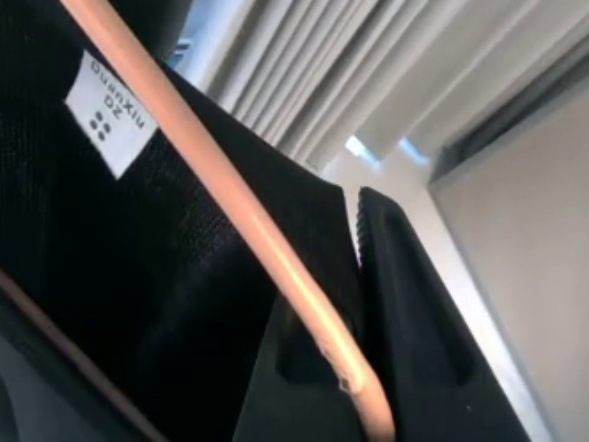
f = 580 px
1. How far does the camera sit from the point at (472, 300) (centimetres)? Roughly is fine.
approximately 147 cm
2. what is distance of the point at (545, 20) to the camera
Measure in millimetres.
approximately 1159 mm
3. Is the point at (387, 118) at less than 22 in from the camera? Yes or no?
no
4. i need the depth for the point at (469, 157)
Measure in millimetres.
approximately 1534 mm
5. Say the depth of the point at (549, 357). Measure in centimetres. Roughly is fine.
approximately 138 cm
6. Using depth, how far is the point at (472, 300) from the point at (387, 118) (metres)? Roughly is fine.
approximately 0.52 m
